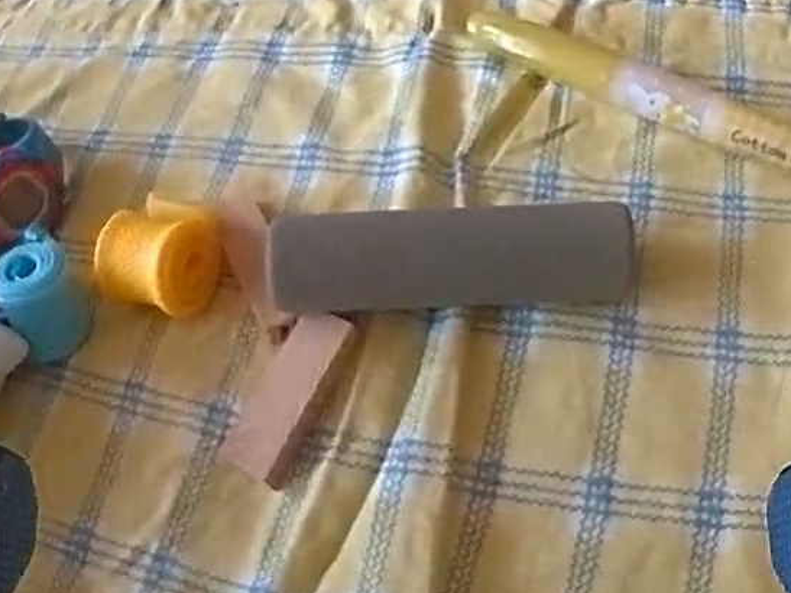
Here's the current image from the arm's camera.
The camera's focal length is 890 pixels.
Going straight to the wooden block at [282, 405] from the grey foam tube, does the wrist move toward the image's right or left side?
left
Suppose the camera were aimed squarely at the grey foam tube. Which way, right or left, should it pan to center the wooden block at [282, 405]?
left
